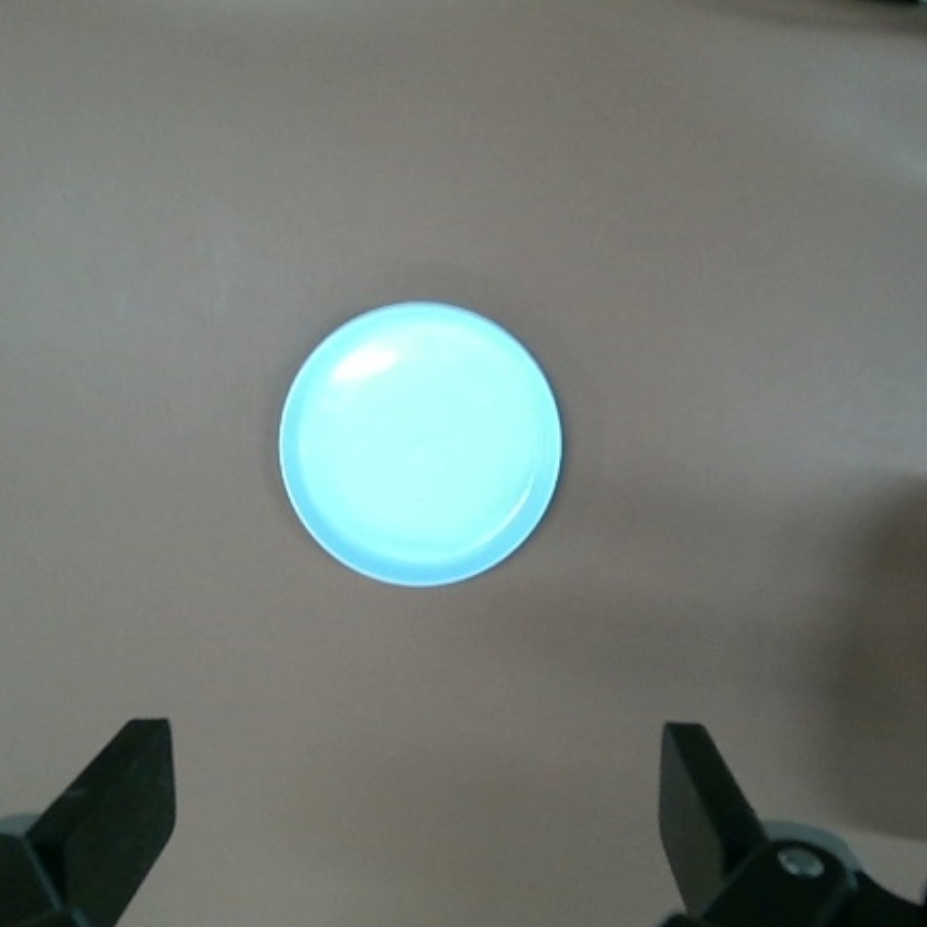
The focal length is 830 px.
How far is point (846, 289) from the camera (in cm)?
56.3
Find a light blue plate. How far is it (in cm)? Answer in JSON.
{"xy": [421, 423], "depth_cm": 56.0}
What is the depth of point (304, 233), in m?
0.555
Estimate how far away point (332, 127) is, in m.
0.551
